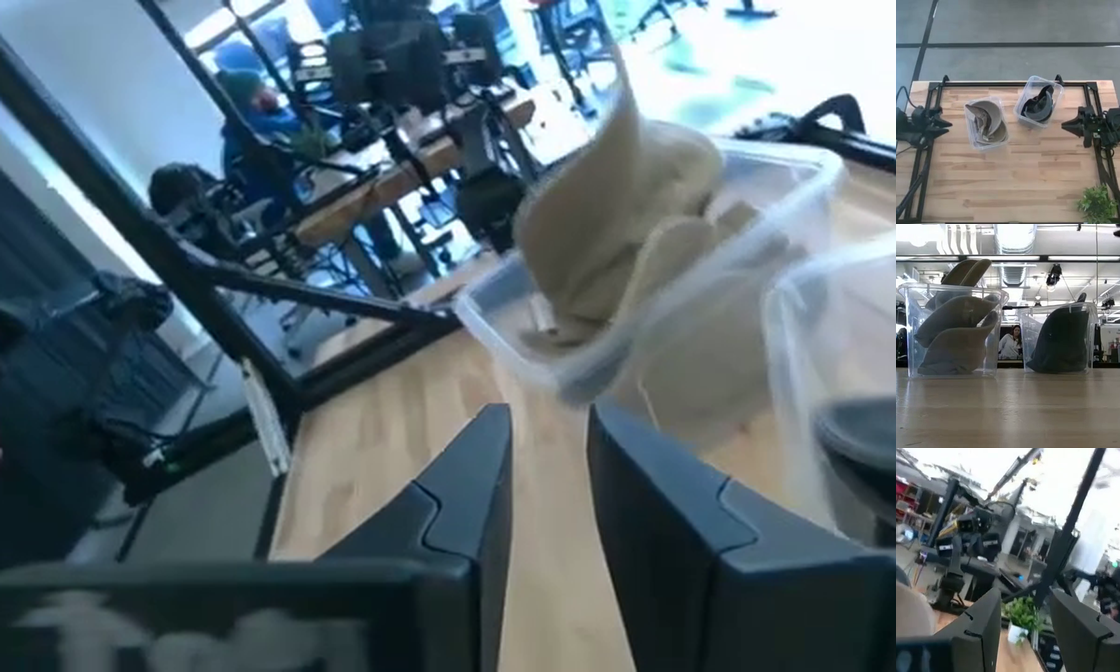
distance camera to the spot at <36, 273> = 3.1 metres
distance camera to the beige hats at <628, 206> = 0.4 metres
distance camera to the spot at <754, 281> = 0.4 metres
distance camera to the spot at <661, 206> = 0.4 metres
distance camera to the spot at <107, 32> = 3.1 metres
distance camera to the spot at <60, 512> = 2.9 metres
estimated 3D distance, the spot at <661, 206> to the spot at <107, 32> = 3.6 metres
